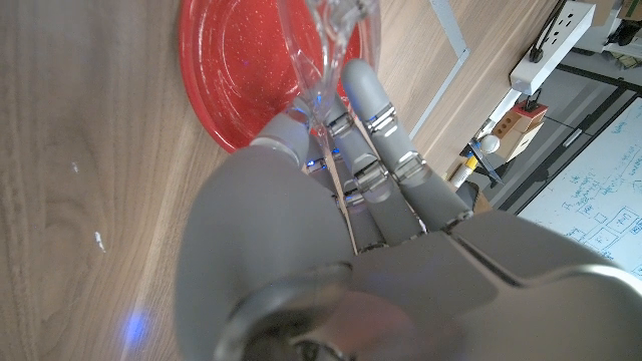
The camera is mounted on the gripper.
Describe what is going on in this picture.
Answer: A grey robotic hand with jointed fingers is reaching over a wood-grain table, holding something clear and shiny above a speckled red dish. In the background there is a white power strip, a brown box and a whiteboard covered in writing.
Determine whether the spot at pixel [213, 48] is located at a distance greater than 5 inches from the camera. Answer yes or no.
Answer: yes
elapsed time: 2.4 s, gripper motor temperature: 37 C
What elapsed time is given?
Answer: The elapsed time given is 2.4 s.
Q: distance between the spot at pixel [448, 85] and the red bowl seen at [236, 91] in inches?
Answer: 14
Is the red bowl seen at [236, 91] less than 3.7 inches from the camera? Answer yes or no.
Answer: no
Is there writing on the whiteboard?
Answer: Yes, there is.
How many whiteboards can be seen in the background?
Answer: Just one.
